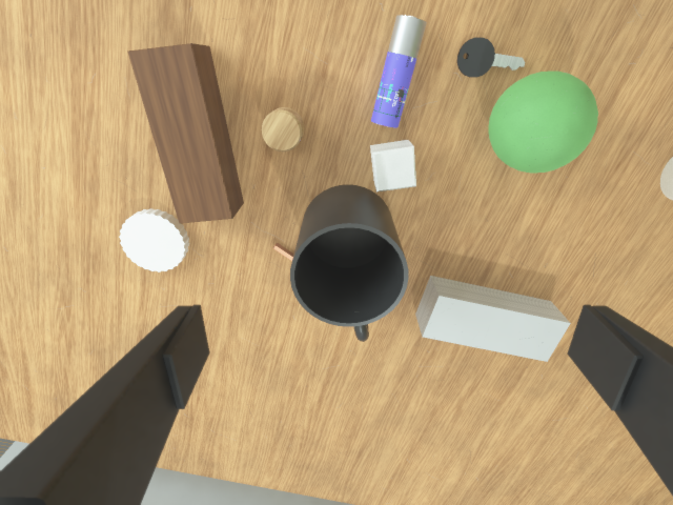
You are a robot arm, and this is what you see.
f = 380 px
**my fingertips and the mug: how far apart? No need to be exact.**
0.23 meters

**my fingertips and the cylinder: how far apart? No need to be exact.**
0.21 meters

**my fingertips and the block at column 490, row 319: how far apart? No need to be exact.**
0.26 meters

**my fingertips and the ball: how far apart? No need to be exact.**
0.20 meters

